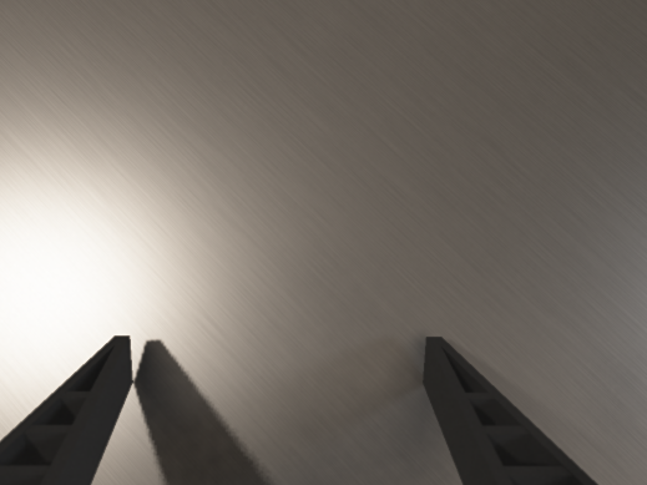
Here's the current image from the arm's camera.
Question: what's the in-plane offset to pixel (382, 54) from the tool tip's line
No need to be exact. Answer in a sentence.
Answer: Translate 27mm right and 68mm up.

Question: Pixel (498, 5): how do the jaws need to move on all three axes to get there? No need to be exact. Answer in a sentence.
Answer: It needs 59mm right, 80mm up and 45mm forward.

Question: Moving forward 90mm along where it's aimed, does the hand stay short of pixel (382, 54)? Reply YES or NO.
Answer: NO

